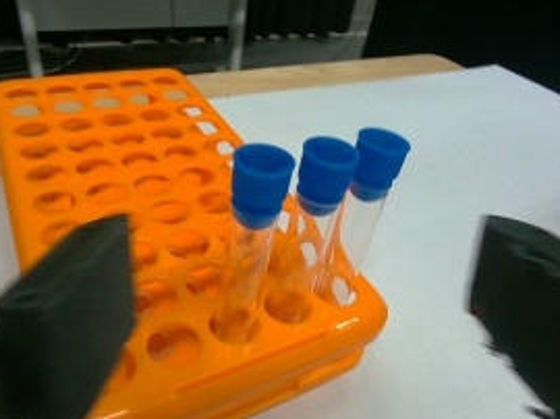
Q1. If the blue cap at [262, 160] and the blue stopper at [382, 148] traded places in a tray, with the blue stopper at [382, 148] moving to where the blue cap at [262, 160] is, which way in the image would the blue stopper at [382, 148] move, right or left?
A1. left

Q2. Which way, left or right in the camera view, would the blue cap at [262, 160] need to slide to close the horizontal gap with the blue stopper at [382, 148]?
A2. right

